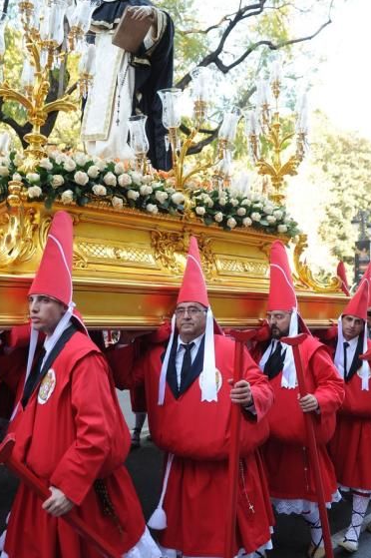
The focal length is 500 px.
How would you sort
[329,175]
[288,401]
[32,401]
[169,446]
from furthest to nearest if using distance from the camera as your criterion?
[329,175]
[288,401]
[169,446]
[32,401]

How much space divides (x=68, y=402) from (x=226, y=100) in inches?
447

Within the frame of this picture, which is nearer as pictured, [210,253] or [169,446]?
[169,446]

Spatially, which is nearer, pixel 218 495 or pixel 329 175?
pixel 218 495

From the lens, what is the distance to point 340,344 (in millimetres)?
4277

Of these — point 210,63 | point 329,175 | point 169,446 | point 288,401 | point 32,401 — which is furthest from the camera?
point 329,175

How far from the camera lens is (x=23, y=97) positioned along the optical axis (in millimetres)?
3210

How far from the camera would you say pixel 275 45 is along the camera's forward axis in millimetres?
12490

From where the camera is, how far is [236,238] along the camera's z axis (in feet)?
14.3

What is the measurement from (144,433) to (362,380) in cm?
407

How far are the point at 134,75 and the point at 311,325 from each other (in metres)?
2.94

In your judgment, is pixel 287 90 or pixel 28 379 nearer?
pixel 28 379

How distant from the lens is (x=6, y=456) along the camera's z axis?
1.94 metres

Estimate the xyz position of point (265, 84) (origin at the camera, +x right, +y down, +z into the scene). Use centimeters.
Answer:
(76, -184, 475)

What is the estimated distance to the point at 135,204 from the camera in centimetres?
355

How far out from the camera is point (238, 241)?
440 cm

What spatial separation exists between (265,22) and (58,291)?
40.4ft

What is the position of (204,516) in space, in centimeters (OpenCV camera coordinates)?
(11, 139, 290)

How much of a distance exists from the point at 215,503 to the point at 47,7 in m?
3.23

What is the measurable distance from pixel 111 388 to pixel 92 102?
308cm

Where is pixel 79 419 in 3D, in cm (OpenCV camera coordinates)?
(-49, 65, 230)

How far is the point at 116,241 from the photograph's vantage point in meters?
3.52

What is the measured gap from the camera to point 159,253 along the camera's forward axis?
12.3 feet
